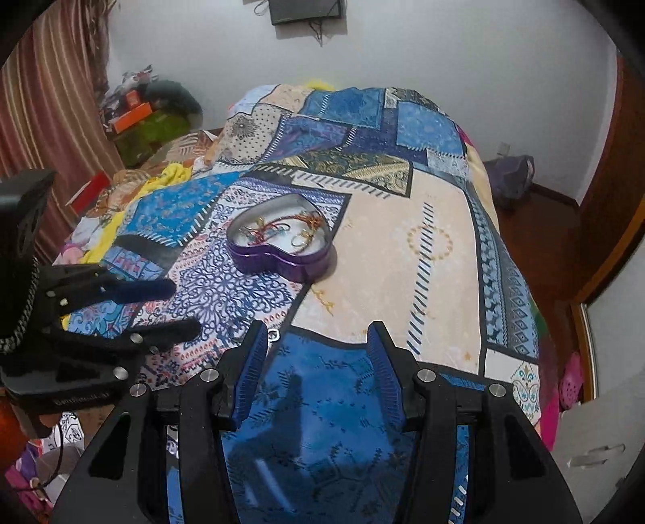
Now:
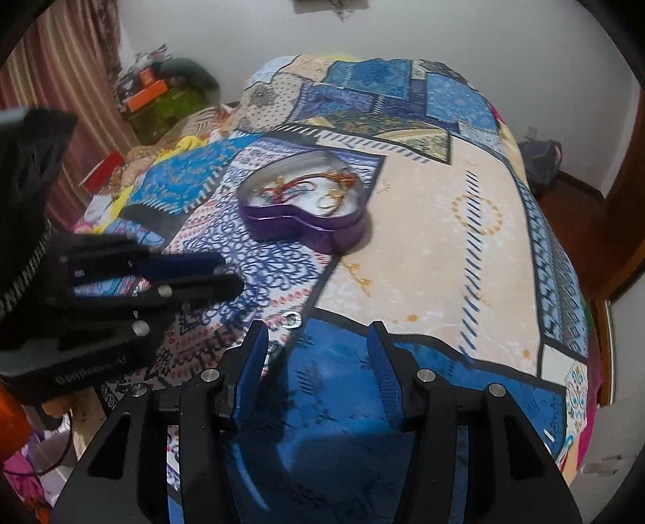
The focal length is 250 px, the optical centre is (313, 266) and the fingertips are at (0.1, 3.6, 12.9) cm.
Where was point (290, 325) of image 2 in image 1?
[272, 339]
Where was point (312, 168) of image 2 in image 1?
[287, 209]
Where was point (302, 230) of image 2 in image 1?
[280, 264]
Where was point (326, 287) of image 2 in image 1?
[299, 309]
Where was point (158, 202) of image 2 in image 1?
[154, 235]
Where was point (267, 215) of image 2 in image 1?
[251, 252]
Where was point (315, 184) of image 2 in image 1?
[289, 225]
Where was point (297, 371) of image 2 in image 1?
[279, 373]
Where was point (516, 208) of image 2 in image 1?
[467, 234]
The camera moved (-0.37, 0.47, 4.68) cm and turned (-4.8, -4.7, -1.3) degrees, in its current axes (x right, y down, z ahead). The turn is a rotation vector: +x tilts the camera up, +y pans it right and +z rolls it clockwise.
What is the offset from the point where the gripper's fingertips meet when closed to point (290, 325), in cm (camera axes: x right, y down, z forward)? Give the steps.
Match in image 1: (272, 339)
Lens distortion: too large to triangulate
Depth: about 14.3 cm
Right of the camera = (x - centre x) * depth / focal length = (290 - 313) * 14.3 / 250 = -1.3 cm
Down from the camera = (y - centre y) * depth / focal length = (325 - 266) * 14.3 / 250 = 3.4 cm
From the fingertips = (right, down, depth) - fingertips = (-1.3, 3.4, 14.3) - (0.1, 3.6, 12.9) = (-1.4, -0.2, 1.4) cm
Would closing now pinch that exact spot? maybe
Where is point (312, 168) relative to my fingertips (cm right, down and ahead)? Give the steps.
Match in image 1: (287, 209)
Lens distortion: too large to triangulate
Depth: about 20.8 cm
Right of the camera: about -0.1 cm
Down from the camera: about -8.7 cm
From the fingertips = (right, down, depth) - fingertips = (-0.1, -8.7, 20.8) - (0.1, 3.6, 12.9) = (-0.2, -12.3, 7.9) cm
Would closing now pinch that exact spot? no
